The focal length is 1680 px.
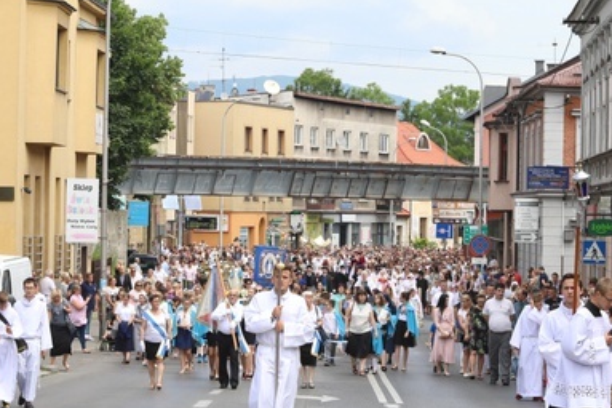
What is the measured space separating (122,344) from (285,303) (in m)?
20.9

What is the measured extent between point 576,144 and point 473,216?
9.90 m

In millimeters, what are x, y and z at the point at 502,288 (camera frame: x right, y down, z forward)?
(3712, 1600, 31781)

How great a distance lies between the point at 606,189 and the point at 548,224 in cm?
1343

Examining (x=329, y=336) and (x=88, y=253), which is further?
(x=88, y=253)

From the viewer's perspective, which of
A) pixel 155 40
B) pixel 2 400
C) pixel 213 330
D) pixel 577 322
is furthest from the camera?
pixel 155 40

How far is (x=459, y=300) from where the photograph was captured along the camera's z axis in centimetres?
3717

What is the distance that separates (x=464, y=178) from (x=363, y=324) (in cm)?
4255

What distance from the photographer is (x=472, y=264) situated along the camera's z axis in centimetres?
5757

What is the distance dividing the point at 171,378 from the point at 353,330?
4.45 m

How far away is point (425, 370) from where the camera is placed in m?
37.1

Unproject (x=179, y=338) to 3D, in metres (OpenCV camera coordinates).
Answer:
(-2.47, 2.62, 32.98)

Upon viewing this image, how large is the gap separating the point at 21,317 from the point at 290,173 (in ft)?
157

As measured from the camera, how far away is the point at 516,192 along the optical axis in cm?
6320

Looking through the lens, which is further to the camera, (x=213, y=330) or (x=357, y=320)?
(x=357, y=320)

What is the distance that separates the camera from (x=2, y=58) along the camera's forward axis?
41703 mm

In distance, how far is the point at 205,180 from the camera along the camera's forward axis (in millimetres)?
70500

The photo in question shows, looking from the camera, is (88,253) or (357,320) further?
(88,253)

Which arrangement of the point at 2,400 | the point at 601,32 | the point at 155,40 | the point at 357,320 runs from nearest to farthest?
the point at 2,400, the point at 357,320, the point at 601,32, the point at 155,40

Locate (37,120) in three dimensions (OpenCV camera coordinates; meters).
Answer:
(-6.80, -2.10, 42.74)

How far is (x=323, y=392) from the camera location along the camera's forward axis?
2814 cm

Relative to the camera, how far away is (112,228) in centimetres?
6068

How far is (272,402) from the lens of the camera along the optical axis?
51.5 ft
